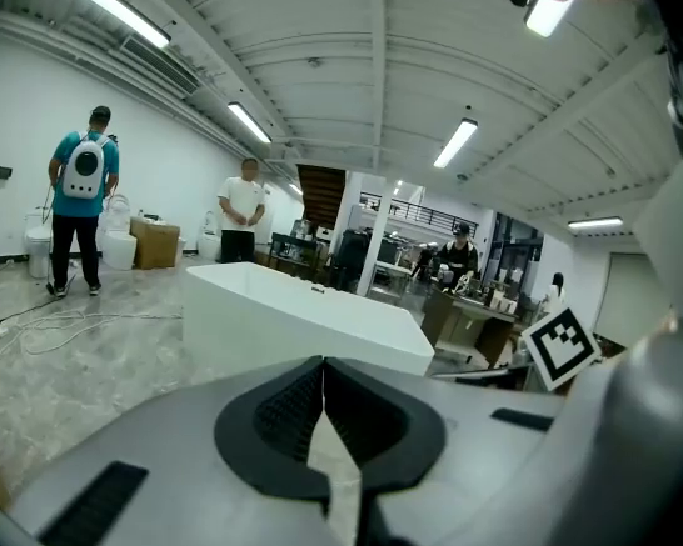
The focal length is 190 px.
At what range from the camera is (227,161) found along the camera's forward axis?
11.746 ft

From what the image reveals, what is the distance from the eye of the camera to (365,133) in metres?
2.777

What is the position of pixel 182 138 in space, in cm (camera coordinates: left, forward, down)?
(286.2, 225.2, -248.6)

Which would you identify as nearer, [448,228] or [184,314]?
[184,314]

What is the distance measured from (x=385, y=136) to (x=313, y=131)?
1.363 m

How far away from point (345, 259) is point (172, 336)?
329.6 centimetres

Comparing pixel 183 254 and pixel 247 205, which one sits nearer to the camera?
pixel 247 205

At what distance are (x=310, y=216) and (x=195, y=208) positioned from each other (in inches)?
136.15

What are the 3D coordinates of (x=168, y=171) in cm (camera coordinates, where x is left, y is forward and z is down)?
(303.4, 227.0, -180.0)

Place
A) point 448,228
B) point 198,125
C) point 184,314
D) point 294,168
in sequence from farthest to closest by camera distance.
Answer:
point 448,228 → point 294,168 → point 198,125 → point 184,314

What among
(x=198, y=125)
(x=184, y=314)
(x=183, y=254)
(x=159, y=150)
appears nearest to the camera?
(x=184, y=314)

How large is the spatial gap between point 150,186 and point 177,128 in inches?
46.94

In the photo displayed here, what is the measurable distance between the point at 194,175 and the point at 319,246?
3.053 meters

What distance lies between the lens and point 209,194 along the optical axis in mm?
3422

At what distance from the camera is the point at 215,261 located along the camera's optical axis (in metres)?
3.491

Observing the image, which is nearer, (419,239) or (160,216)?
(160,216)

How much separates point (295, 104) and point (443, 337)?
3811mm

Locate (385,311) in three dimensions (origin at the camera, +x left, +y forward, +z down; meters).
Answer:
(-0.336, 1.411, 0.293)

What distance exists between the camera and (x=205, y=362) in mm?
960

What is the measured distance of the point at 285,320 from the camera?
0.846 m

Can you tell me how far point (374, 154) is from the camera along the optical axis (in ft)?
10.184

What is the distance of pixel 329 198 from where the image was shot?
16.937 feet

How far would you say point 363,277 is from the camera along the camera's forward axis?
388.4 cm
